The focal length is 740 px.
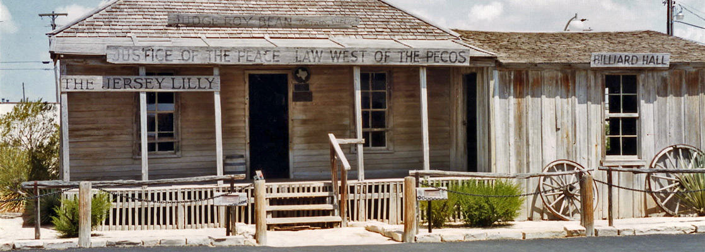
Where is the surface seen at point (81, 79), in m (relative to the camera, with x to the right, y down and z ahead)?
(-3.96, -0.69, 10.84)

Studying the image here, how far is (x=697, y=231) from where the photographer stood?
35.0ft

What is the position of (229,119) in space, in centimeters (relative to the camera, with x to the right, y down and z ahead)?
(-220, -12, 1333)

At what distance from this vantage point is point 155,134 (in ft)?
42.9

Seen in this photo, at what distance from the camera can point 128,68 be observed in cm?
1272

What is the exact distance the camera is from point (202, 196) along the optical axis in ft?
37.5

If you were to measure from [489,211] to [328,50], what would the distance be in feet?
11.5

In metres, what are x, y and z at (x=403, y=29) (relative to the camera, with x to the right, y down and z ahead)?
(0.96, -1.82, 13.98)

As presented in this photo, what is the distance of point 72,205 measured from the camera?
10133 millimetres

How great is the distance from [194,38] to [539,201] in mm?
6504

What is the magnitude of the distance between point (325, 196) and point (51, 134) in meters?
6.87

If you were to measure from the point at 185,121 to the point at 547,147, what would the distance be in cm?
632

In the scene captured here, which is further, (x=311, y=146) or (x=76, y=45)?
(x=311, y=146)

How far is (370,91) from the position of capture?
13.9 meters

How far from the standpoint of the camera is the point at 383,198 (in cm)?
1258

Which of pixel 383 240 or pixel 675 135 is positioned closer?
pixel 383 240

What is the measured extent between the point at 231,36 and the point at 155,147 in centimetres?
239

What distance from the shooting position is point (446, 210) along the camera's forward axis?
11156mm

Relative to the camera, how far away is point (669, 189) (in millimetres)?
13164

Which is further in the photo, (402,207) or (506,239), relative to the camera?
(402,207)

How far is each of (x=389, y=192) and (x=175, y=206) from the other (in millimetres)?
3450
